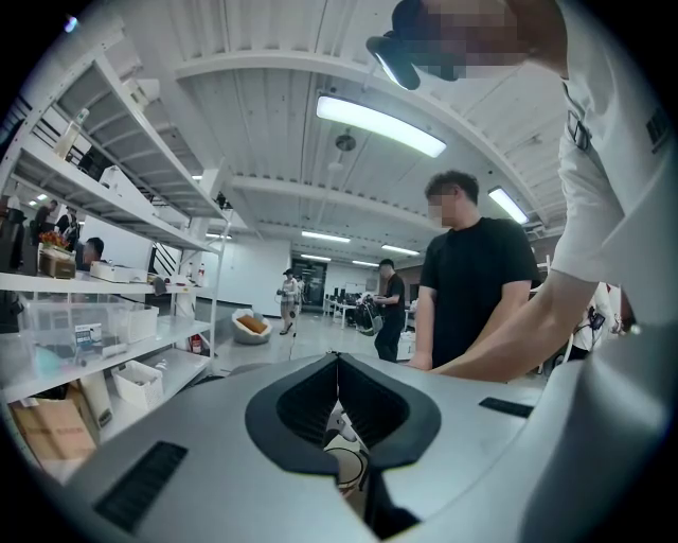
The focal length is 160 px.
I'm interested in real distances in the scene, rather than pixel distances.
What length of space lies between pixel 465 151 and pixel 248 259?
18.409 feet

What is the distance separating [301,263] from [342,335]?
8.565 ft

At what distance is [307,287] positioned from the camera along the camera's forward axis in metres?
5.119

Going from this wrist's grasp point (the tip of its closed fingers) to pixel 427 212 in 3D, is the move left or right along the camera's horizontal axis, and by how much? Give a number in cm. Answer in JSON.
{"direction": "right", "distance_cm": 181.1}

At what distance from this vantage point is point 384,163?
189.8 cm

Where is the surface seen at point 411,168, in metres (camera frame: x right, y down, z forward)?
(1.012, -1.440, 1.882)

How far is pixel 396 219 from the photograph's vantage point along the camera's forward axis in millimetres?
2931

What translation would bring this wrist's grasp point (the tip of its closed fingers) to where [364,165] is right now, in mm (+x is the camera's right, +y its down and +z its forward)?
(365, -1537, 1879)

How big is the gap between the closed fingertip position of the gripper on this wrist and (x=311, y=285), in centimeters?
512.0

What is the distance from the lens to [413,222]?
2.974 metres

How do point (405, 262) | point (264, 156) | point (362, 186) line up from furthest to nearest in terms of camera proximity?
point (405, 262) → point (362, 186) → point (264, 156)

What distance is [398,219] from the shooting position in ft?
9.578

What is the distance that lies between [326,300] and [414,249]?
3.128 metres

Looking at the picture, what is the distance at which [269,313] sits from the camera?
15.864ft

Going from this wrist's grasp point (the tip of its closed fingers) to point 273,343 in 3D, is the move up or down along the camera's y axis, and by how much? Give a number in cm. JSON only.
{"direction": "down", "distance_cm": 133.1}

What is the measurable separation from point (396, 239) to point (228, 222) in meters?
4.084

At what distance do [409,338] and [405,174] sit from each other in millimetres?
2828

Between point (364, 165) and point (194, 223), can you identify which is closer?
point (194, 223)

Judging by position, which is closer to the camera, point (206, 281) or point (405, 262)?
point (206, 281)

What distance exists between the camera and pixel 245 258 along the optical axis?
4698mm

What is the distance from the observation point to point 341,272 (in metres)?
5.121

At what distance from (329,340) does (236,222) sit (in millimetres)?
4146

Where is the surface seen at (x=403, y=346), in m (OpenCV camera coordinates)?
(1.212, 1.382, 2.736)

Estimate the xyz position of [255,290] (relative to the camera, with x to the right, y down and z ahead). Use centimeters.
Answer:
(-259.9, 55.9, 474.9)

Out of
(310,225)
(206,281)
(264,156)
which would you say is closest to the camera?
(206,281)

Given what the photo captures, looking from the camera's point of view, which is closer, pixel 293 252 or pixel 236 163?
pixel 236 163

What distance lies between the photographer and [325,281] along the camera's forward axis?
5.154 m
